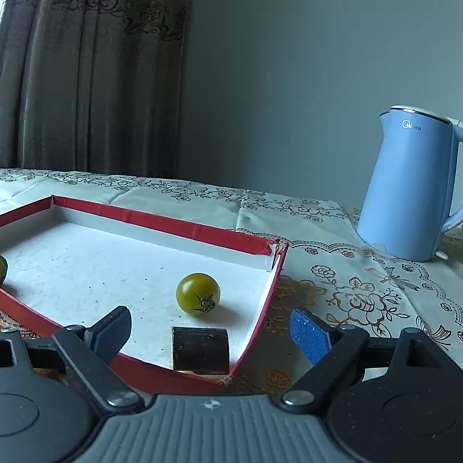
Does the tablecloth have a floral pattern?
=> Yes, it does.
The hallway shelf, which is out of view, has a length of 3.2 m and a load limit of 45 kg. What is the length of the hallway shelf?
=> The length of the hallway shelf is 3.2 m.
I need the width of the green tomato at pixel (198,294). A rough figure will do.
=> About 35 mm across.
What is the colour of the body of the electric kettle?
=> Light blue
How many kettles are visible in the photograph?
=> One
